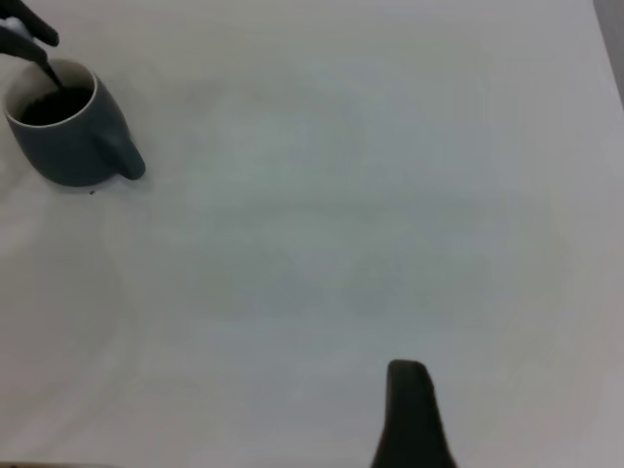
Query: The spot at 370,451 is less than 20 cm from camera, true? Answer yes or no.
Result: no
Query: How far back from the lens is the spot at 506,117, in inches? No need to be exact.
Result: approximately 23 in
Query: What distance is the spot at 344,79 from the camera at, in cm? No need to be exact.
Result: approximately 62 cm
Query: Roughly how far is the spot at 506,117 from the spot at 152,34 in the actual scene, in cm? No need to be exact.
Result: approximately 38 cm
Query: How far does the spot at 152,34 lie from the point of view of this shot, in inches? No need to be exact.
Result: approximately 26 in
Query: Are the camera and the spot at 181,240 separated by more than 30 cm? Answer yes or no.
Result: yes
